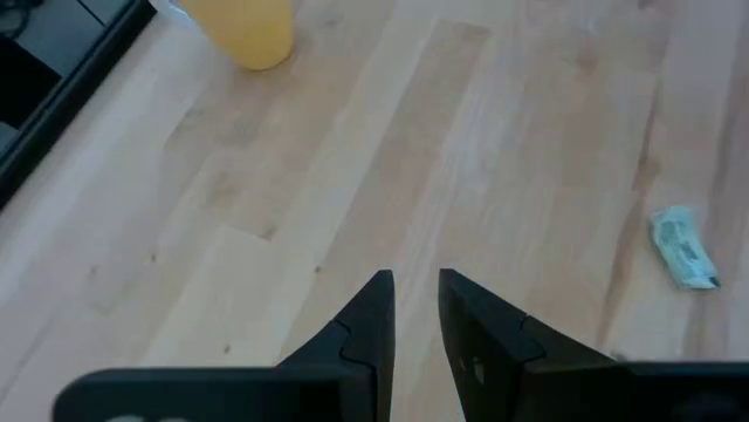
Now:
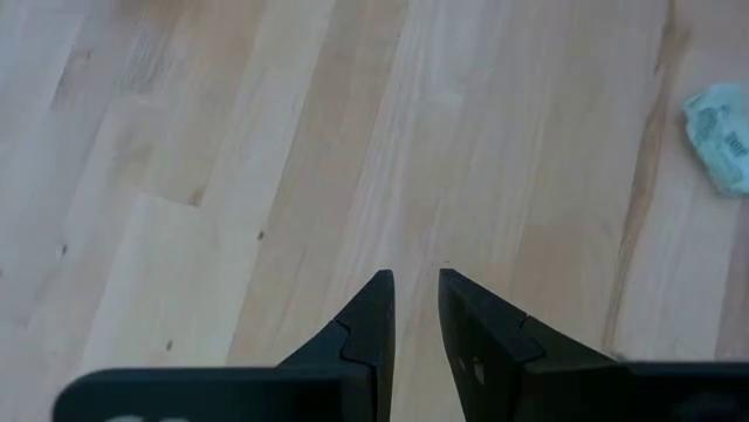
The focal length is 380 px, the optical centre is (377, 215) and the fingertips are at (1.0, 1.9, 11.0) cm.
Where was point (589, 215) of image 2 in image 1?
[577, 287]
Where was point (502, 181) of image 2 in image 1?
[513, 252]
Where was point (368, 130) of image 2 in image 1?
[414, 199]
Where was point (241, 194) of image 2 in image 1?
[306, 234]
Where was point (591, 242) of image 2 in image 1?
[578, 308]
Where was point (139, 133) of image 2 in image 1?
[230, 177]
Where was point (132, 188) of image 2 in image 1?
[218, 218]
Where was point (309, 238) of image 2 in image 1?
[357, 276]
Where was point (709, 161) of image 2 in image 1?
[669, 259]
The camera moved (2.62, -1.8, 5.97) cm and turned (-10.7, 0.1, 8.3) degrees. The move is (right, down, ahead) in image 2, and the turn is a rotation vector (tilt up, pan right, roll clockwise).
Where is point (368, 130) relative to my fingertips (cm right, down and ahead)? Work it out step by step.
Match in image 1: (414, 199)
Lens distortion: small
With the camera's turn undone = (414, 199) rotated by (10.7, -0.1, -8.3) degrees = (406, 121)
Disparity in x = 406 - 368 = 38 px
Pixels from centre = 406 - 377 = 29 px
Depth = (focal length * move right - pixels from centre * move ahead) / disparity = (380 * 2.62 - 29 * 5.97) / 38 = (995.6 - 173.13) / 38 = 822.47 / 38 = 21.6 cm
Right of the camera = (x - centre x) * depth / focal length = (368 - 377) * 21.6 / 380 = -0.5 cm
Down from the camera = (y - centre y) * depth / focal length = (130 - 215) * 21.6 / 380 = -4.8 cm
From the fingertips = (right, down, depth) - fingertips = (-0.5, -4.8, 21.6) - (1.0, 1.9, 11.0) = (-1.5, -6.7, 10.6) cm
Between the fingers? no
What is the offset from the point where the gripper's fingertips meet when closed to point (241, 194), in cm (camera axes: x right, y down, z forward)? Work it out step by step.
Match in image 1: (306, 234)
Lens distortion: small
With the camera's turn undone = (306, 234) rotated by (10.7, -0.1, -8.3) degrees = (303, 173)
Disparity in x = 303 - 241 = 62 px
Pixels from centre = 303 - 377 = -74 px
Depth = (focal length * move right - pixels from centre * move ahead) / disparity = (380 * 2.62 - (-74) * 5.97) / 62 = (995.6 - (-441.78)) / 62 = 1437.38 / 62 = 23.2 cm
Right of the camera = (x - centre x) * depth / focal length = (241 - 377) * 23.2 / 380 = -8.3 cm
Down from the camera = (y - centre y) * depth / focal length = (194 - 215) * 23.2 / 380 = -1.3 cm
From the fingertips = (right, down, depth) - fingertips = (-8.3, -1.3, 23.2) - (1.0, 1.9, 11.0) = (-9.3, -3.2, 12.2) cm
Between the fingers? no
